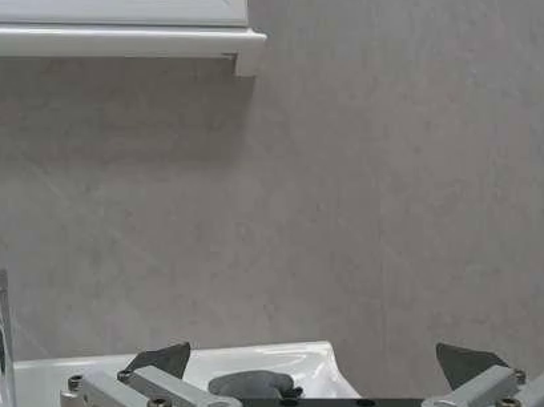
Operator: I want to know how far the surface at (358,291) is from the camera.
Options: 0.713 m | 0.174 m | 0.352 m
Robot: 0.713 m
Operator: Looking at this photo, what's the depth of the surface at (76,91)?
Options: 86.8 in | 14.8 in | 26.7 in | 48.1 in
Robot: 26.7 in
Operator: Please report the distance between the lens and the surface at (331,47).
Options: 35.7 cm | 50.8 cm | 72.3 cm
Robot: 72.3 cm
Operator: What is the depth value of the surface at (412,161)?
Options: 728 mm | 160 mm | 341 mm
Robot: 728 mm
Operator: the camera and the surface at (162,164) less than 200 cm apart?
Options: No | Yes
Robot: Yes
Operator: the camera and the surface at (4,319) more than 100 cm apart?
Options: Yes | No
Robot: No
